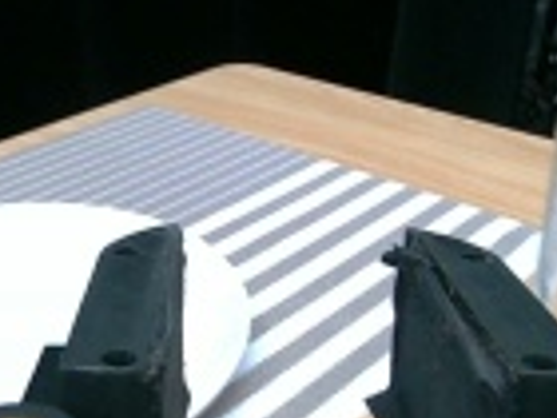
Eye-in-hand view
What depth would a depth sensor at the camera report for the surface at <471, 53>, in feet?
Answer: About 5.2 ft
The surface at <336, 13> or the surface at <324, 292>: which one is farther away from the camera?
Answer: The surface at <336, 13>
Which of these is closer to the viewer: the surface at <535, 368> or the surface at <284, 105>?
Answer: The surface at <535, 368>
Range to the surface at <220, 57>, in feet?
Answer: About 5.1 ft
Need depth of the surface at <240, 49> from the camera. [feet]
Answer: About 5.0 ft
